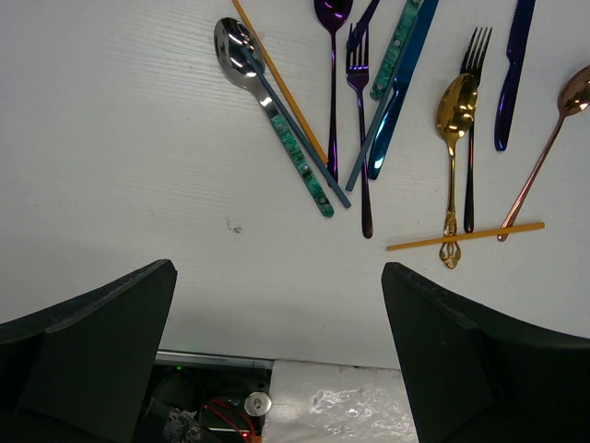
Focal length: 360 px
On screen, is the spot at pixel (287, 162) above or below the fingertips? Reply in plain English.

The spot at pixel (287, 162) appears above the fingertips in the image.

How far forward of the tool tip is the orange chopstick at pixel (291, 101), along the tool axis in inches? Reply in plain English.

9.4 inches in the pointing direction.

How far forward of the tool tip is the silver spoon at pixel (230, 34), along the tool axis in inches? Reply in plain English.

10.0 inches in the pointing direction.

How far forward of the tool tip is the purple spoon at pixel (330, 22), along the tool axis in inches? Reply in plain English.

11.3 inches in the pointing direction.

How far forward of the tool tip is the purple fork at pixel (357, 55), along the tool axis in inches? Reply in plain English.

11.0 inches in the pointing direction.

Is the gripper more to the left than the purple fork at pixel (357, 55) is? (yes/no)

Yes

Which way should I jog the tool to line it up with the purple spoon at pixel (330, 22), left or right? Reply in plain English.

For the purple spoon at pixel (330, 22), it's right.

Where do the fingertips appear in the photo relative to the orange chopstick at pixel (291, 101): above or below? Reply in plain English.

The fingertips appear below the orange chopstick at pixel (291, 101) in the photo.

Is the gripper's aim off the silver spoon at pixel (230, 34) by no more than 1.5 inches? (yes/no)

No

